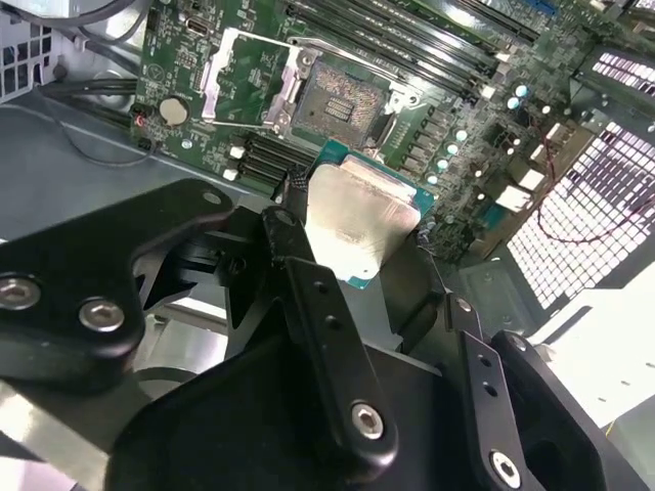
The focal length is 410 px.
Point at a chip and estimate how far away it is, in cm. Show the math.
Position in the image: (340, 106)
Edges: (303, 93), (374, 121)
Span in the image = sqrt((374 - 303)**2 + (121 - 93)**2) = 76 px
True span ~ 5.6 cm
Distance from the camera = focal length * true span / span in the image = 410 * 5.6 / 76 = 30.2 cm
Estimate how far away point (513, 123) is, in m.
0.305
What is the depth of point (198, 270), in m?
0.103
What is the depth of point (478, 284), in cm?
30.9
